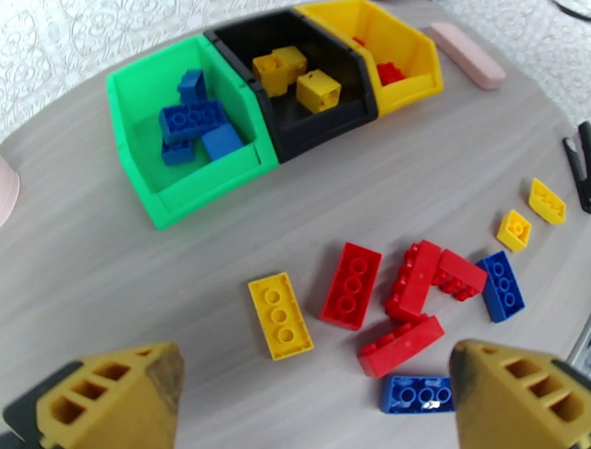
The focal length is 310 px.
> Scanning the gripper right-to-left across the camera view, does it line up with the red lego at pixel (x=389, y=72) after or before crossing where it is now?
Before.
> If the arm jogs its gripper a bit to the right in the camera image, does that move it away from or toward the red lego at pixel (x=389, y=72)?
Toward.
